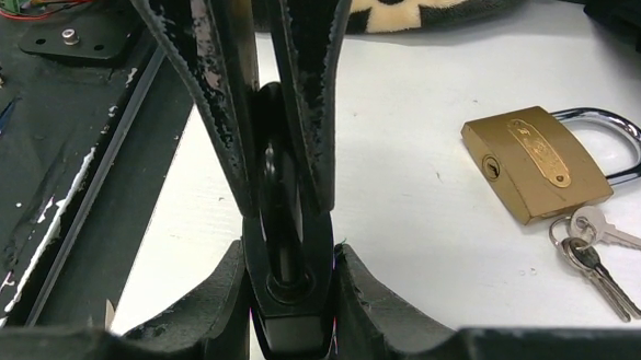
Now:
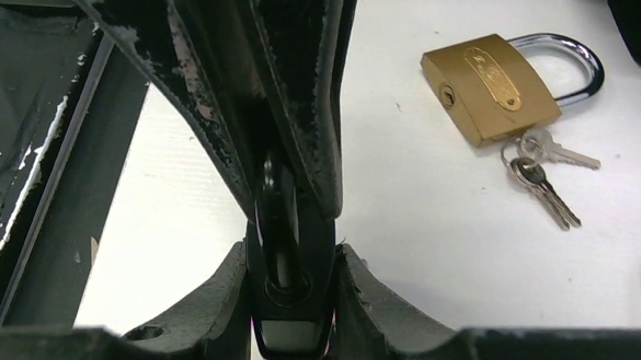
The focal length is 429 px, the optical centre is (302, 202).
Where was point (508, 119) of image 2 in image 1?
[558, 197]
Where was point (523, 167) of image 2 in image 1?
[575, 249]
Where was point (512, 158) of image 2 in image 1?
[562, 237]
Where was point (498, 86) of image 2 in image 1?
[545, 161]
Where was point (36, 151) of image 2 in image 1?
[58, 204]
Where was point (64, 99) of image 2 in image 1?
[91, 150]
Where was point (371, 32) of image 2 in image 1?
[409, 97]
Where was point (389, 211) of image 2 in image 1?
[431, 290]
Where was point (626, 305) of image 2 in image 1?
out of view
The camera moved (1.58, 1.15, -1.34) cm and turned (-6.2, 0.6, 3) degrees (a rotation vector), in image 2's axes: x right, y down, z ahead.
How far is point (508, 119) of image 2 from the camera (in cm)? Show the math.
Match in image 1: (558, 197)
Lens distortion: small
Corrected for the turn = (558, 197) rotated by (6.2, -0.6, -3) degrees = (552, 137)
Shift in x = 552 - 508 = 44 px
Pixels from centre = 552 - 302 = 250 px
Depth = (focal length · move right - pixels from centre · move ahead) / shift = (429 · 1.58 - 250 · (-1.34)) / 44 = (677.82 - (-335)) / 44 = 1012.82 / 44 = 23.0 cm
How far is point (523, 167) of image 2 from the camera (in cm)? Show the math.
Match in image 1: (575, 249)
Lens distortion: small
Corrected for the turn = (575, 249) rotated by (6.2, -0.6, -3) degrees = (568, 188)
Shift in x = 568 - 523 = 45 px
Pixels from centre = 568 - 302 = 266 px
Depth = (focal length · move right - pixels from centre · move ahead) / shift = (429 · 1.58 - 266 · (-1.34)) / 45 = (677.82 - (-356.44)) / 45 = 1034.26 / 45 = 23.0 cm
